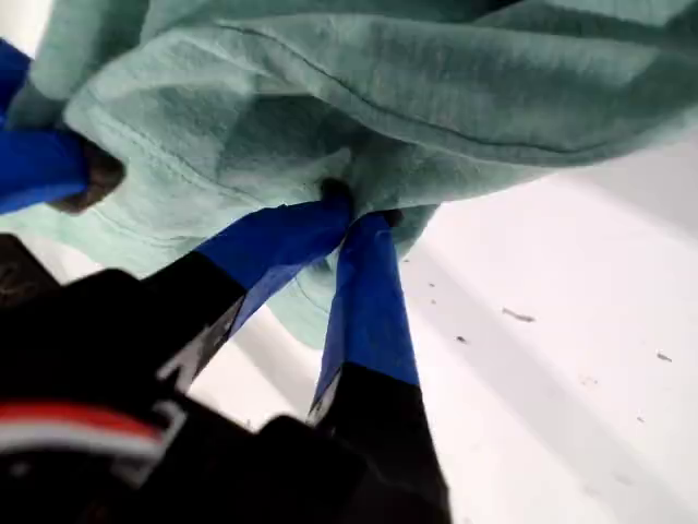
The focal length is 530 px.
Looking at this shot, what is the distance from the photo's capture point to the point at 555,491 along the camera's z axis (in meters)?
0.26

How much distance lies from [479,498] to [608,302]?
0.536 ft

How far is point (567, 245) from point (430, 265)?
63 mm

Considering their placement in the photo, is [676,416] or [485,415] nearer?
[676,416]

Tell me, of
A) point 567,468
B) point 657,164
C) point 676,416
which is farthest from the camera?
point 567,468

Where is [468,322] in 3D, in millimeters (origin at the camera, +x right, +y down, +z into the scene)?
(55, 27, 241)

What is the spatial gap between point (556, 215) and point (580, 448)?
0.11 meters

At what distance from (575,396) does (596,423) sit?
14mm

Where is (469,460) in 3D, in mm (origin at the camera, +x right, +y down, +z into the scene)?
(67, 108, 292)

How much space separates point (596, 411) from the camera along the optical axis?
0.22 metres

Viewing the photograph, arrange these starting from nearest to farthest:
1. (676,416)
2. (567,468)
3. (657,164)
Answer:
1. (657,164)
2. (676,416)
3. (567,468)

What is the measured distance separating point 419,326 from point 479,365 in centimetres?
3.3

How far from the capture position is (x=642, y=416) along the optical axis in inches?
8.21

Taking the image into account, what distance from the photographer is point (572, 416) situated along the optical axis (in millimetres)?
231

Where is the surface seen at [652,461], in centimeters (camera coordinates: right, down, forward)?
(12.3, 8.0, 21.6)

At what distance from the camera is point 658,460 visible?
0.704 feet

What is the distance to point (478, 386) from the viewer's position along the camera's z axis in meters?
0.26

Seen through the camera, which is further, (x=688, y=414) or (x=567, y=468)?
(x=567, y=468)

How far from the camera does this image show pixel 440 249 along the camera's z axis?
0.23 meters

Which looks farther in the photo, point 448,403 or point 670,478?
point 448,403

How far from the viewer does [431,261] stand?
0.775 feet

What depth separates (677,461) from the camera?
0.21 m

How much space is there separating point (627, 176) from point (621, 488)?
0.14 metres
